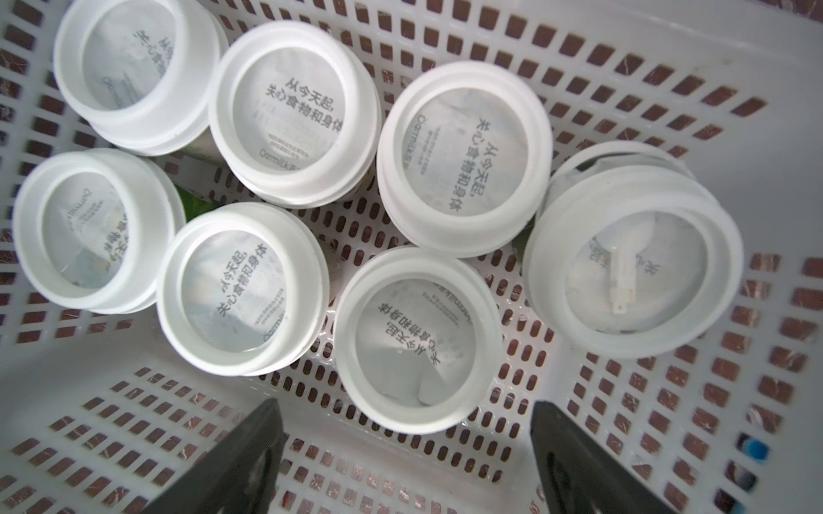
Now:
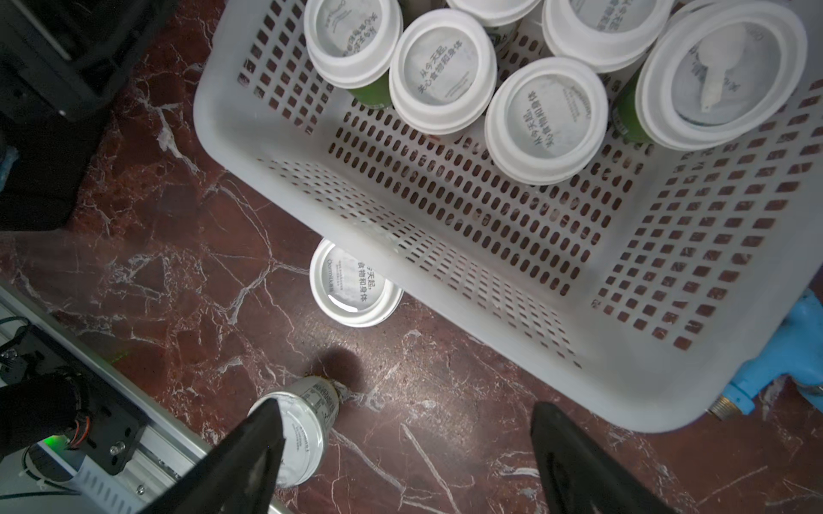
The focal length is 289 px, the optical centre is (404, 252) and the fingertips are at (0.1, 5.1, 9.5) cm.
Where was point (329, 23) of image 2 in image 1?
[72, 226]
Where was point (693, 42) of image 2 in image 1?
[584, 237]
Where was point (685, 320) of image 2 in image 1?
out of view
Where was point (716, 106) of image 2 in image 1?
[632, 305]
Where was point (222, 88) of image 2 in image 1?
out of view
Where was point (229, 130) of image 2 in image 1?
out of view
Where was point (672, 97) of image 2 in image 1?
[571, 303]
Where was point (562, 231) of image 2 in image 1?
[480, 402]
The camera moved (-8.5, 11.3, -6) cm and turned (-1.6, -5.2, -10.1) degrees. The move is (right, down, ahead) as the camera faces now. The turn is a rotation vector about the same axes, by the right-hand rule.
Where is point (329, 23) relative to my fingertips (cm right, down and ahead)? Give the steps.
In image 1: (72, 226)
Lens distortion: small
Without the rotation = (72, 226) rotated by (1.6, 5.2, 10.1) degrees = (135, 170)
Disparity in x = 135 - 329 = -194 px
Pixels from centre = 135 - 404 = -269 px
Depth = (focal length · move right - pixels from centre · move ahead) / disparity = (289 · (-8.5) - (-269) · (-6)) / (-194) = (-2456.5 - 1614) / (-194) = -4070.5 / (-194) = 21.0 cm
Right of the camera ≈ -5.4 cm
Down from the camera ≈ -15.6 cm
Offset = (right, down, depth) - fingertips = (-5.4, -15.6, 21.0) - (0.1, 5.1, 9.5) = (-5.5, -20.7, 11.5) cm
Is that point where the fingertips would close? no
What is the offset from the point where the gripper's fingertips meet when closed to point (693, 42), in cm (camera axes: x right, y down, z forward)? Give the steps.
In image 1: (584, 237)
Lens distortion: small
Without the rotation = (584, 237) rotated by (1.6, 5.2, 10.1) degrees = (623, 264)
Disparity in y = 264 - 42 = 222 px
Pixels from centre = 264 - 252 = 12 px
Depth = (focal length · move down - pixels from centre · move ahead) / disparity = (289 · 11.3 - 12 · (-6)) / 222 = (3265.7 - (-72)) / 222 = 3337.7 / 222 = 15.0 cm
Right of the camera ≈ 15.1 cm
Down from the camera ≈ -10.2 cm
Offset = (right, down, depth) - fingertips = (15.1, -10.2, 15.0) - (0.1, 5.1, 9.5) = (15.0, -15.3, 5.5) cm
Is that point where the fingertips would close? no
